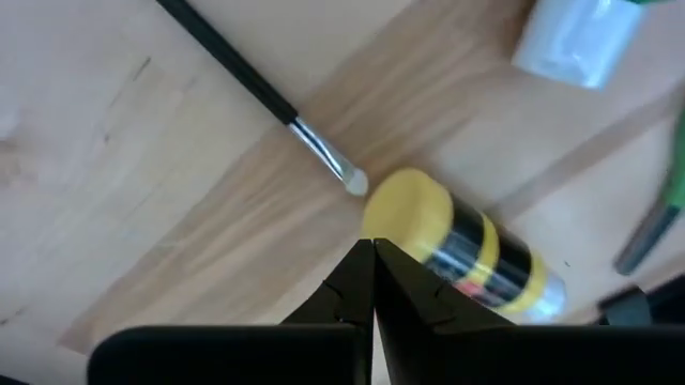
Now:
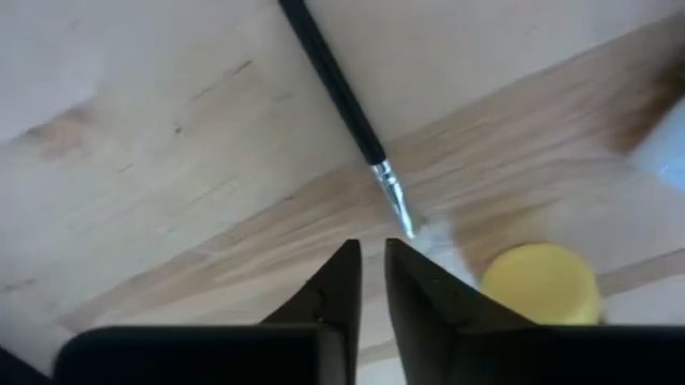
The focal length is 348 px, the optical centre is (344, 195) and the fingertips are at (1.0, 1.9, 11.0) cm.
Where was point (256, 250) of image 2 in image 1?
[215, 231]
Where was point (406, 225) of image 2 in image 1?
[339, 174]
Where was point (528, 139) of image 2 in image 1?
[425, 67]
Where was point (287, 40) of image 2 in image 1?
[176, 30]
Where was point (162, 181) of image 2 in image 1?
[106, 189]
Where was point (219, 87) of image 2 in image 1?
[129, 89]
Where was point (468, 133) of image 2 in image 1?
[367, 75]
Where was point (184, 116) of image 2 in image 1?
[107, 123]
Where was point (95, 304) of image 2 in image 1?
[87, 317]
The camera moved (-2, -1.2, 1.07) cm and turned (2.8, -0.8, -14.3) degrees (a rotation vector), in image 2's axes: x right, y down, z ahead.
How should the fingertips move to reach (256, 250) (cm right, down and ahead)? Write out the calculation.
In image 1: (215, 231)
Lens distortion: small
With the camera's turn undone = (215, 231) rotated by (-2.8, 0.8, 14.3) degrees = (213, 215)
Parallax in x = 213 - 256 = -43 px
Pixels from centre = 213 - 344 = -131 px
Depth = (focal length × move right - pixels from centre × move ahead) / parallax = (348 × (-2) - (-131) × 1.07) / (-43) = (-696 - (-140.17)) / (-43) = -555.83 / (-43) = 12.9 cm
Right of the camera = (x - centre x) × depth / focal length = (256 - 344) × 12.9 / 348 = -3.3 cm
Down from the camera = (y - centre y) × depth / focal length = (250 - 195) × 12.9 / 348 = 2.0 cm
From the fingertips = (right, down, depth) - fingertips = (-3.3, 2.0, 12.9) - (1.0, 1.9, 11.0) = (-4.3, 0.1, 1.9) cm
Between the fingers? no
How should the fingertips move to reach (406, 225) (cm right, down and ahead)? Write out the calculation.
In image 1: (339, 174)
Lens distortion: small
With the camera's turn undone = (339, 174) rotated by (-2.8, 0.8, 14.3) degrees = (347, 191)
Parallax in x = 347 - 406 = -59 px
Pixels from centre = 347 - 344 = 3 px
Depth = (focal length × move right - pixels from centre × move ahead) / parallax = (348 × (-2) - 3 × 1.07) / (-59) = (-696 - 3.21) / (-59) = -699.21 / (-59) = 11.9 cm
Right of the camera = (x - centre x) × depth / focal length = (406 - 344) × 11.9 / 348 = 2.1 cm
Down from the camera = (y - centre y) × depth / focal length = (225 - 195) × 11.9 / 348 = 1.0 cm
From the fingertips = (right, down, depth) - fingertips = (2.1, 1.0, 11.9) - (1.0, 1.9, 11.0) = (1.1, -0.9, 0.9) cm
Between the fingers? maybe
